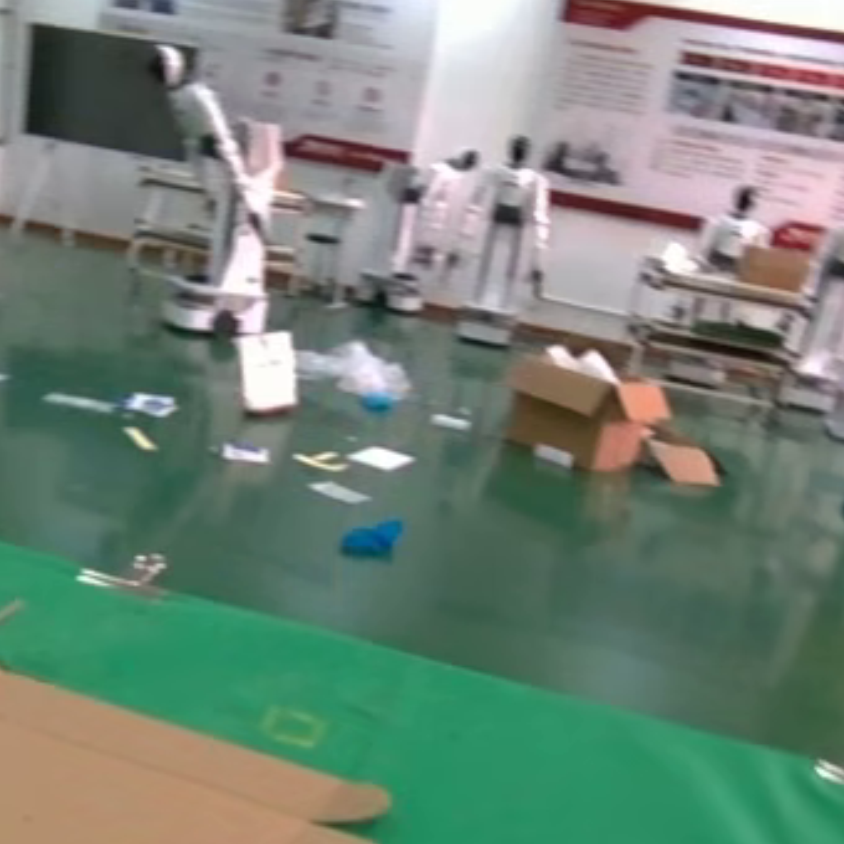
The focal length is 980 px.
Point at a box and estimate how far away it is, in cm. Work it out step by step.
Location: (584, 418)
Endpoints: (513, 402), (644, 432)
Size in the image = sqrt((644 - 513)^2 + (432 - 402)^2) = 134 px
Actual size: about 61.5 cm
Depth = focal length * actual size / size in the image = 980 * 61.5 / 134 = 449.8 cm
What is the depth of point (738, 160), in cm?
606.2
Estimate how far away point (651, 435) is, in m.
5.003
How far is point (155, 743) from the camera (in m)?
0.607
